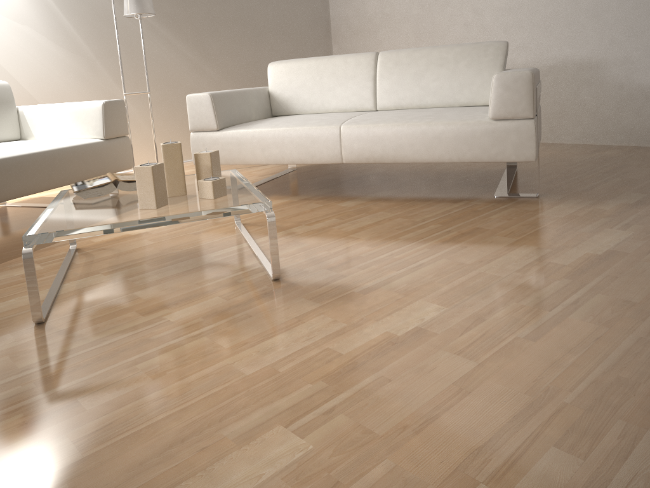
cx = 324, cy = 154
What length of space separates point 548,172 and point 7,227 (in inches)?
112

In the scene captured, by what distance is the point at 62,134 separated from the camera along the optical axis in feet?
9.95

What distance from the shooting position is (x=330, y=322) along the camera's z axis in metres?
1.41

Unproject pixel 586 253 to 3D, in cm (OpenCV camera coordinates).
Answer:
(83, 31, 176)

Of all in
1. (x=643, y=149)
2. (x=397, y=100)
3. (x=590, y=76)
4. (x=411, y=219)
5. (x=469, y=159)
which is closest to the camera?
(x=411, y=219)

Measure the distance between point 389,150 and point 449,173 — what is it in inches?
30.7

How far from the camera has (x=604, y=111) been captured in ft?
12.6

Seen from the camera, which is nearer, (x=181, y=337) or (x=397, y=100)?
(x=181, y=337)

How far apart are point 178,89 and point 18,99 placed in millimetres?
1193

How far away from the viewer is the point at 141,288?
1761 mm

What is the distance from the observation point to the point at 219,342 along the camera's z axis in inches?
53.2

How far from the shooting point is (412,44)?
194 inches

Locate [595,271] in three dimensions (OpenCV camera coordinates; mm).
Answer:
(785, 338, 1612)

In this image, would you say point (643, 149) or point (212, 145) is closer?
point (212, 145)

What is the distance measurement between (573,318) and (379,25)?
417 centimetres

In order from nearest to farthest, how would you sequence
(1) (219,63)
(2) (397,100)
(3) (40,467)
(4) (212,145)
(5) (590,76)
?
(3) (40,467), (4) (212,145), (2) (397,100), (5) (590,76), (1) (219,63)

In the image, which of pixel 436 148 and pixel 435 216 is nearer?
pixel 435 216

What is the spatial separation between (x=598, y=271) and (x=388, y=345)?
74cm

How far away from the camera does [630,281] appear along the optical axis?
1.53 metres

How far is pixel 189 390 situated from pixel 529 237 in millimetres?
1306

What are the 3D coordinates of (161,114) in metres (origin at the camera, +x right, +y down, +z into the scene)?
(-1.31, -0.33, 4.46)

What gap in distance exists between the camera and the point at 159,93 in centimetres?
444

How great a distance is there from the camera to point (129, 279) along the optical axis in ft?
6.08
